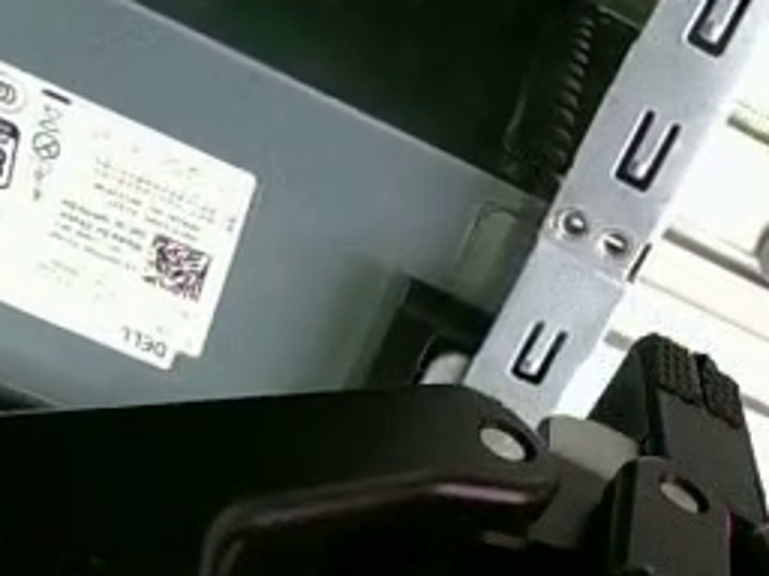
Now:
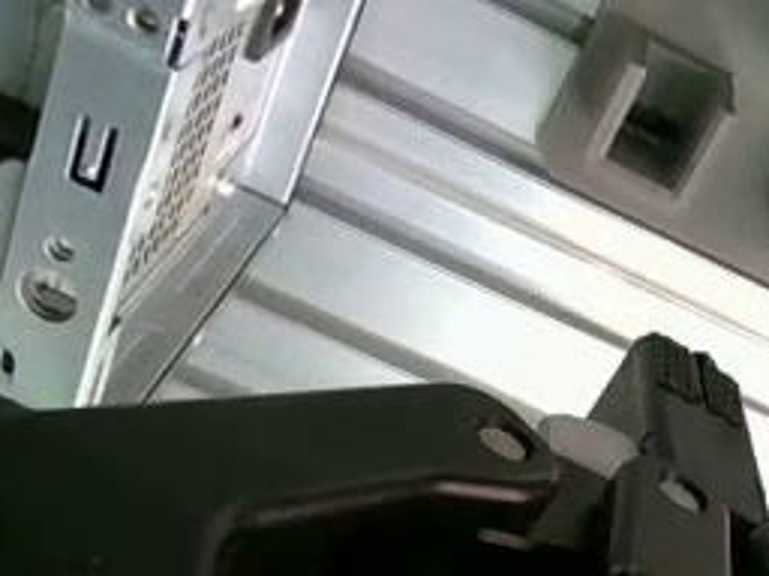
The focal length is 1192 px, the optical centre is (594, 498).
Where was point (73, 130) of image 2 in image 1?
[523, 332]
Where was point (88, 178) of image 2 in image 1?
[529, 373]
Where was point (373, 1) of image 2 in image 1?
hidden
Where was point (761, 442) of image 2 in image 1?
out of view
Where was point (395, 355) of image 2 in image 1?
hidden
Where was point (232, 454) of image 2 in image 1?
on the gripper
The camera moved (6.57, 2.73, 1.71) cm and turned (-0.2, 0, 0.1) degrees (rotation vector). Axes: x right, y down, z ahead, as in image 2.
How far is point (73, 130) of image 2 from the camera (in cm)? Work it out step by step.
Same point in image 1: (523, 332)
Lens distortion: small
Without the rotation = (523, 332) rotated by (0.2, 0, -0.1) degrees = (523, 328)
Disparity in x = 523 − 73 = 450 px
Pixels from centre = 523 − 594 = -71 px
Depth = (focal length × move right − pixels from centre × move ahead) / disparity = (1192 × 6.57 − (-71) × 1.71) / 450 = (7831.44 − (-121.41)) / 450 = 7952.85 / 450 = 17.7 cm
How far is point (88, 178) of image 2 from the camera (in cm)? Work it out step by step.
Same point in image 1: (529, 373)
Lens distortion: small
Without the rotation = (529, 373) rotated by (0.2, 0, -0.1) degrees = (529, 369)
Disparity in x = 529 − 88 = 441 px
Pixels from centre = 529 − 594 = -65 px
Depth = (focal length × move right − pixels from centre × move ahead) / disparity = (1192 × 6.57 − (-65) × 1.71) / 441 = (7831.44 − (-111.15)) / 441 = 7942.59 / 441 = 18.0 cm
